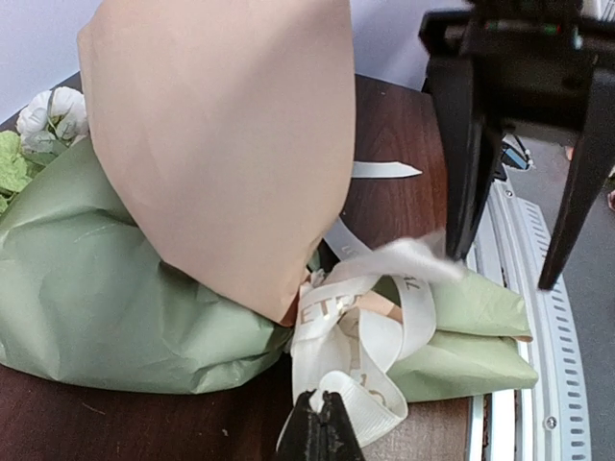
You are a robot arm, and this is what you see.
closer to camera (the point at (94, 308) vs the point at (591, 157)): the point at (591, 157)
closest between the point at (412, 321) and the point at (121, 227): the point at (412, 321)
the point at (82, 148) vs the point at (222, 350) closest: the point at (222, 350)
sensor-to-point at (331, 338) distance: 12.8 centimetres
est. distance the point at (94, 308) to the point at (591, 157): 22.2 centimetres
